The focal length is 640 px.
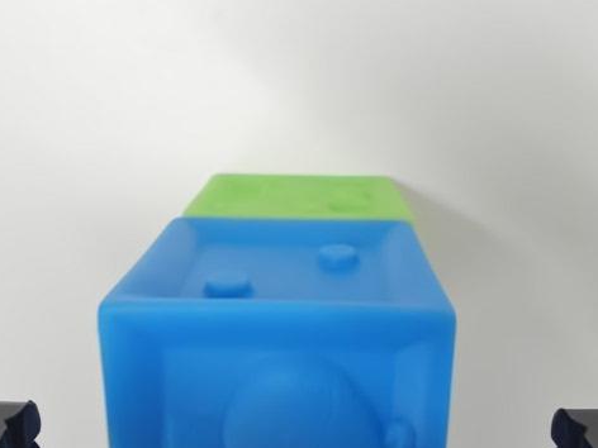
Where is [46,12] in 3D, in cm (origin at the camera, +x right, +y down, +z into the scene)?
(-7.1, -5.9, 18.6)

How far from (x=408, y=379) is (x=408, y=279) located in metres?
0.018

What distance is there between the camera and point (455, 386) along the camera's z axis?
212mm

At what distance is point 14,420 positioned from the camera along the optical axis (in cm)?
10.0

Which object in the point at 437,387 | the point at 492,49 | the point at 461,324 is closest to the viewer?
the point at 437,387

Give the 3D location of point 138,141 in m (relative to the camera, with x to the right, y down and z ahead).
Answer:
(-0.048, -0.025, 0.194)

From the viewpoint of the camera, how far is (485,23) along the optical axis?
18.4 centimetres

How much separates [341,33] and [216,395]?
12.0 centimetres

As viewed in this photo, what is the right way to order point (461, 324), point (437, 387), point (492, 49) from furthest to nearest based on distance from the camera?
point (461, 324) > point (492, 49) > point (437, 387)

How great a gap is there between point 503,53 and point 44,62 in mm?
131

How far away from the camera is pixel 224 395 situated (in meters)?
0.101

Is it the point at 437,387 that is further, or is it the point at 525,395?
the point at 525,395

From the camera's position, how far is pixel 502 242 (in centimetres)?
19.9

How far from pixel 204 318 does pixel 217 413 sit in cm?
1.6

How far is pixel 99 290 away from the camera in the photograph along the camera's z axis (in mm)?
206

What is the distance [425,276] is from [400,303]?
1.5 cm

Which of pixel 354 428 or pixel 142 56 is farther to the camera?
pixel 142 56

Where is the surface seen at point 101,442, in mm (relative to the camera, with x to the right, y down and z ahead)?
(-68, 75, 220)

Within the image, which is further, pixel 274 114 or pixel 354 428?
pixel 274 114

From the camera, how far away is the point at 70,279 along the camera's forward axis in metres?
0.205

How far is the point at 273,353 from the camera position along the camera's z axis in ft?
0.325

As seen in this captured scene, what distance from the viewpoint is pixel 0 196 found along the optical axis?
7.83 inches

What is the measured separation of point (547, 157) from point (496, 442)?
9.8cm
